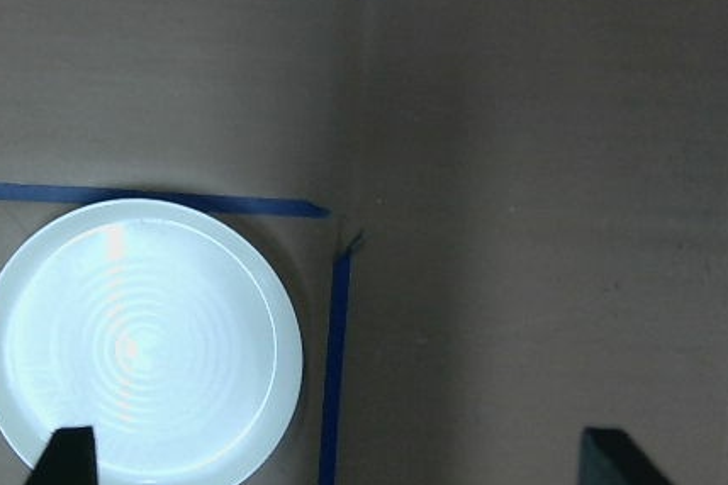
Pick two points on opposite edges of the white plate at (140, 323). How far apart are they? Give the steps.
Real size: about 18.8 cm
Edge pixels: (0, 274), (283, 431)
Size in the image = sqrt((283 - 0)^2 + (431 - 274)^2) = 324 px
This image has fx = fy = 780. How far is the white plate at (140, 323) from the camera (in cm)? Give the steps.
Distance from the camera = focal length * real size / size in the image = 780 * 18.8 / 324 = 45.3 cm
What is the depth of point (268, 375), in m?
0.460
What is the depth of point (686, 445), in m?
0.468
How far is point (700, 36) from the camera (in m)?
0.435
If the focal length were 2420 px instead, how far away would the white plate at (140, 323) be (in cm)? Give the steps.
Distance from the camera = focal length * real size / size in the image = 2420 * 18.8 / 324 = 140.4 cm
